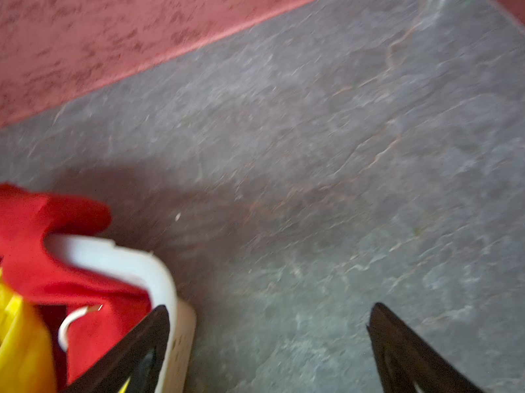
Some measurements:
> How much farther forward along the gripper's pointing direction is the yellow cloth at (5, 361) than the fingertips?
2.6 cm
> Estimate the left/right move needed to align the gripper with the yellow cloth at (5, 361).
left 17.7 cm
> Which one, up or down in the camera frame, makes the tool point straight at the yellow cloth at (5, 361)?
down
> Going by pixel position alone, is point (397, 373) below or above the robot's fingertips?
below
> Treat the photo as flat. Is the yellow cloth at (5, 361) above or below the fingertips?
below
